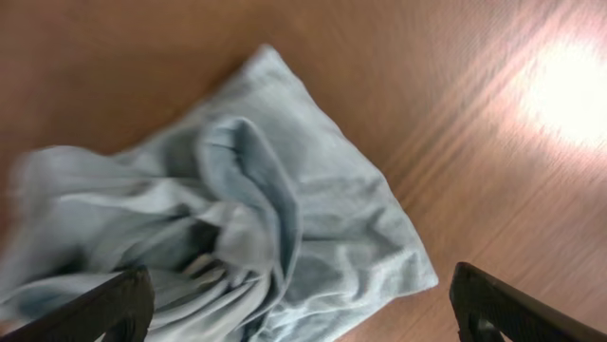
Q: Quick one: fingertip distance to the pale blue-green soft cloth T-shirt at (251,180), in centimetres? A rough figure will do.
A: About 11 centimetres.
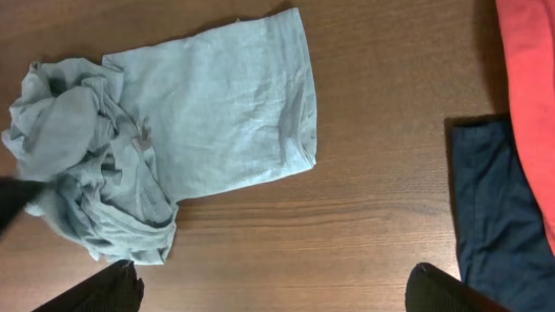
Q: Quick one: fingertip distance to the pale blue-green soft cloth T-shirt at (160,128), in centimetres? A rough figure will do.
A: About 33 centimetres.
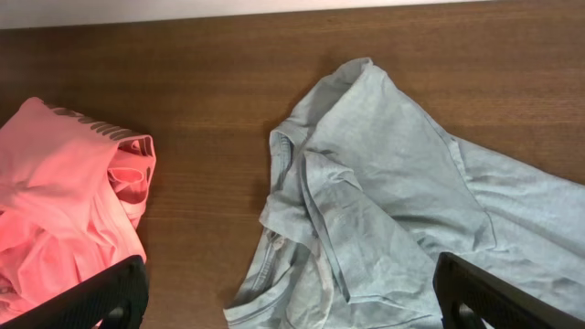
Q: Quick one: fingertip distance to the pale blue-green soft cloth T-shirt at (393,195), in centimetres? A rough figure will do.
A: About 22 centimetres.
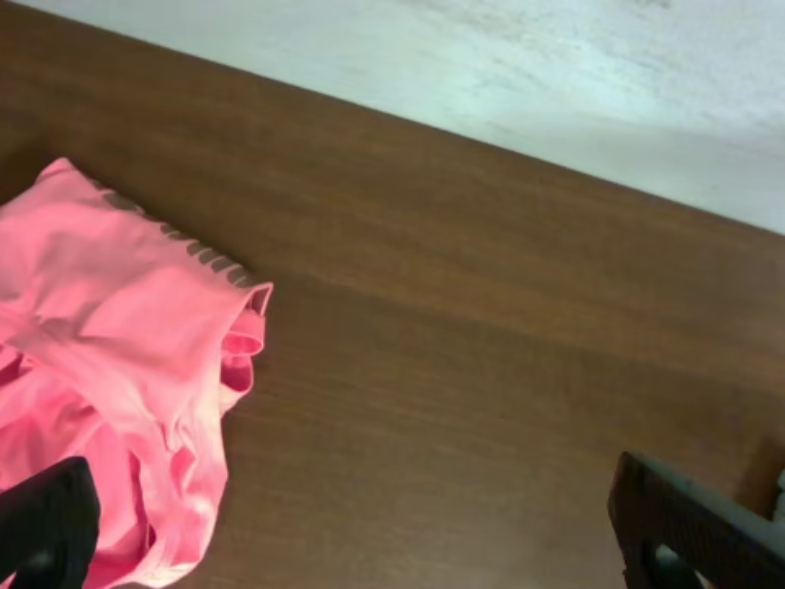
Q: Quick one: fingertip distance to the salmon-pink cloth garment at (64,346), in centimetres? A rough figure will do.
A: About 25 centimetres.
